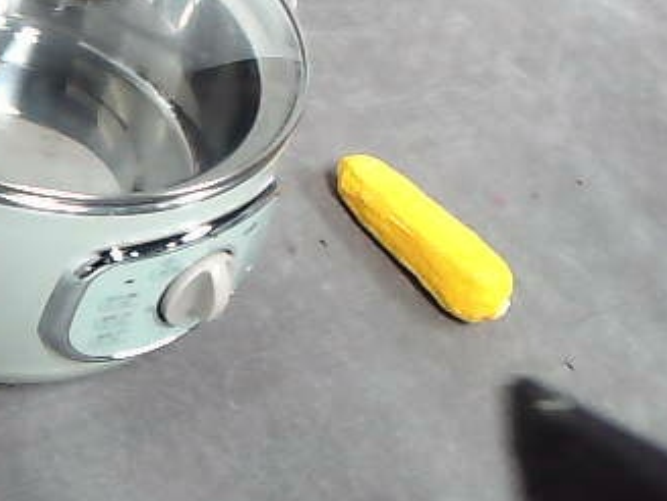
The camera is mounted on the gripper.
In the real world, how wide is the knob near (198, 294)?
1) 23 millimeters
2) 34 millimeters
3) 80 millimeters
4) 53 millimeters
2) 34 millimeters
For this image, determine the depth of the pot near (19, 82).
1) 894 millimeters
2) 514 millimeters
3) 1553 millimeters
2) 514 millimeters
Determine whether the knob near (198, 294) or the lid near (5, 15) is closer to the camera.
1) the lid
2) the knob
2) the knob
